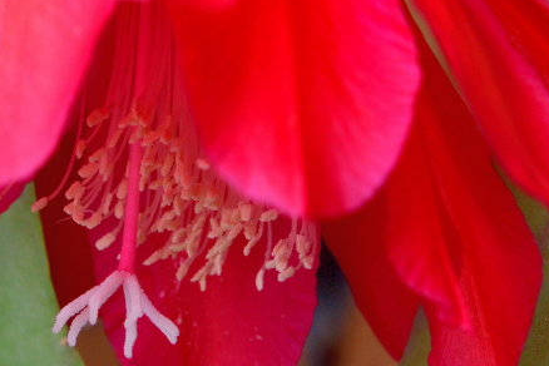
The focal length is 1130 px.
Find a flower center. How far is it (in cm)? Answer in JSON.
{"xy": [167, 174], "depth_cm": 14.3}
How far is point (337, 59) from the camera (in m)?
0.107
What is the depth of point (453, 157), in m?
0.120
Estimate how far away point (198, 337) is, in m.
0.143
